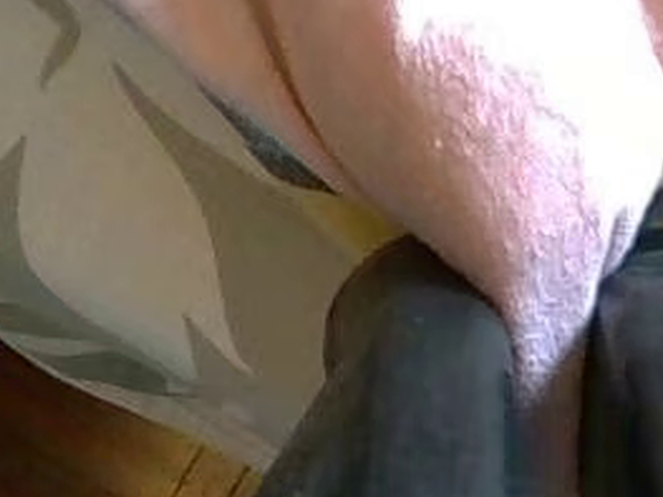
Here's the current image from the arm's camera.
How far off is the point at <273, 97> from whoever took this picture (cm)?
The camera is 8.6 cm from the point at <273, 97>.

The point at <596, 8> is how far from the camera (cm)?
It's 7.9 cm away.

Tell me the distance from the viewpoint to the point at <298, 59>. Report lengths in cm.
8.1 cm.

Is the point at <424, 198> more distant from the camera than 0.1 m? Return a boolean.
false

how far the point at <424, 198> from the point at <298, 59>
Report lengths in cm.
Somewhere around 1.6 cm.

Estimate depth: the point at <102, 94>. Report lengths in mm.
Roughly 127 mm.

